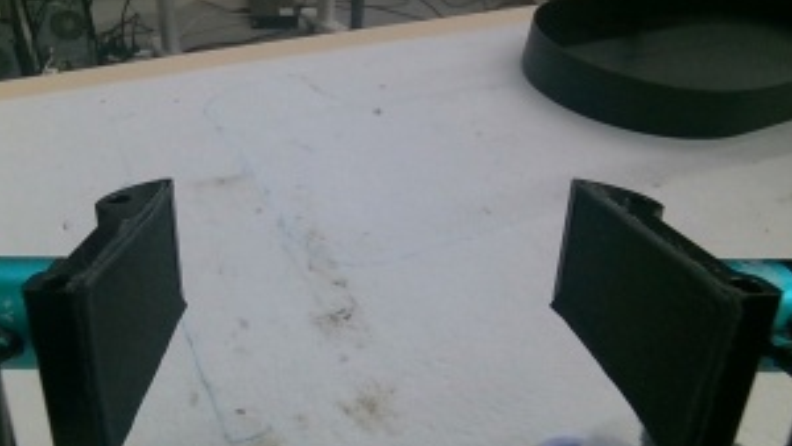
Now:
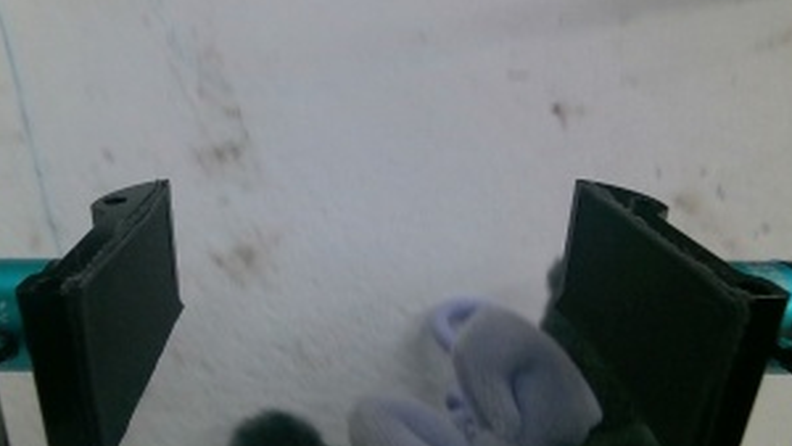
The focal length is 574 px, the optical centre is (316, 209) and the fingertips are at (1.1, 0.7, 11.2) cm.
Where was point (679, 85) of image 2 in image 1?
[718, 238]
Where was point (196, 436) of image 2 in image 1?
out of view
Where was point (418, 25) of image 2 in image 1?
[480, 199]
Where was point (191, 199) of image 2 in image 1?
[315, 356]
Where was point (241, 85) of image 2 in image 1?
[343, 260]
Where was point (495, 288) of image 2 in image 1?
[589, 427]
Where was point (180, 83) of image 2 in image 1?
[293, 260]
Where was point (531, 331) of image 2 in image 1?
out of view
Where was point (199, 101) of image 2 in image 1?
[311, 275]
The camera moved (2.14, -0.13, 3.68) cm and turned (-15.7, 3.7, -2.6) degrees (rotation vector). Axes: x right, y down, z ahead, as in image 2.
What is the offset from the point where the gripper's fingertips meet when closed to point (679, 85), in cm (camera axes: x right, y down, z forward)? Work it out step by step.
In image 1: (718, 238)
Lens distortion: small, but the shift is too small to rely on once the turn is undone
Depth: about 21.8 cm
Right of the camera: about 14.0 cm
Down from the camera: about -4.7 cm
From the fingertips = (right, down, depth) - fingertips = (14.0, -4.7, 21.8) - (1.1, 0.7, 11.2) = (12.9, -5.4, 10.6) cm
Would the fingertips close on that exact spot? no
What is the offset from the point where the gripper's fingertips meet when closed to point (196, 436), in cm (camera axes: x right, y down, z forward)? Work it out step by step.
In image 1: out of view, so can't triangulate
Depth: about 12.2 cm
Right of the camera = (x - centre x) * depth / focal length = (196 - 316) * 12.2 / 574 = -2.6 cm
Down from the camera = (y - centre y) * depth / focal length = (436 - 209) * 12.2 / 574 = 4.8 cm
From the fingertips = (right, down, depth) - fingertips = (-2.6, 4.8, 12.2) - (1.1, 0.7, 11.2) = (-3.7, 4.1, 1.0) cm
Would the fingertips close on that exact spot? no
